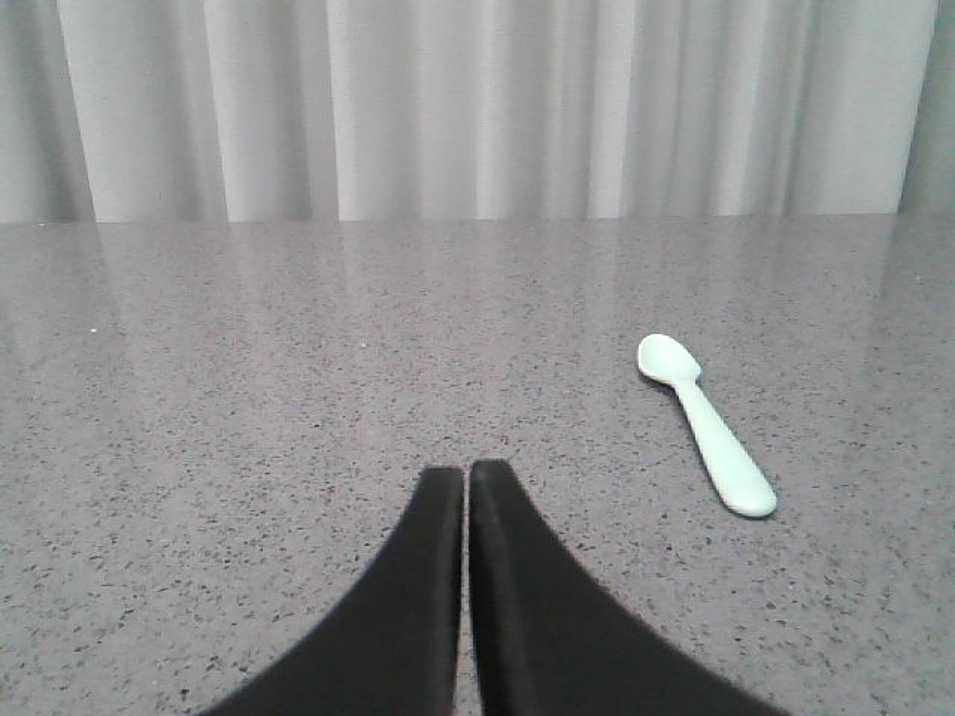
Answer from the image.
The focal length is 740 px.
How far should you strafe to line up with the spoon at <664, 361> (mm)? 119 mm to the right
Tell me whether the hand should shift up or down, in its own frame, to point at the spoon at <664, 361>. down
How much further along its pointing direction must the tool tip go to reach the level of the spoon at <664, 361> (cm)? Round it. 28 cm
